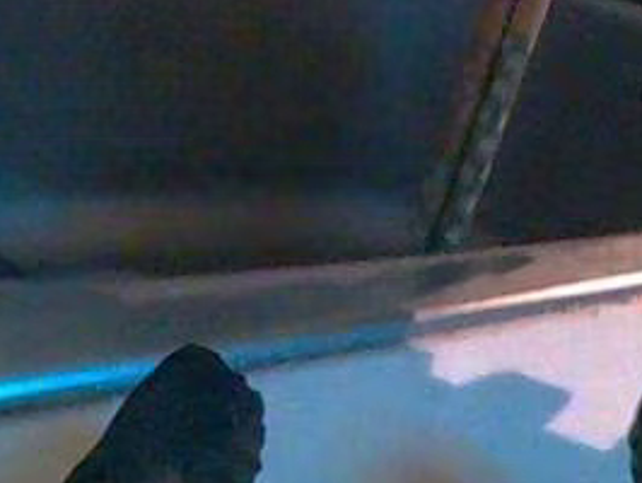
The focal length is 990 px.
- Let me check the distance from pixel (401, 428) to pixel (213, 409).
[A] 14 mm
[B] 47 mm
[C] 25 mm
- B
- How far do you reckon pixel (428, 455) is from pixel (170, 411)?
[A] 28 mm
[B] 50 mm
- B
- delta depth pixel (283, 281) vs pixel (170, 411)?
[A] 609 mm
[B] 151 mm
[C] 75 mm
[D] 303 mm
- C
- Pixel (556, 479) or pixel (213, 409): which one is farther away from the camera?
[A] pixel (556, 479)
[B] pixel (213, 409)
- A
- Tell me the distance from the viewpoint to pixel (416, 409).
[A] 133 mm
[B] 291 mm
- A
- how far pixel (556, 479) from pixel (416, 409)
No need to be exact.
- 21 mm
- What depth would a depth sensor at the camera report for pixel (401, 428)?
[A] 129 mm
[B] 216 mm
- A
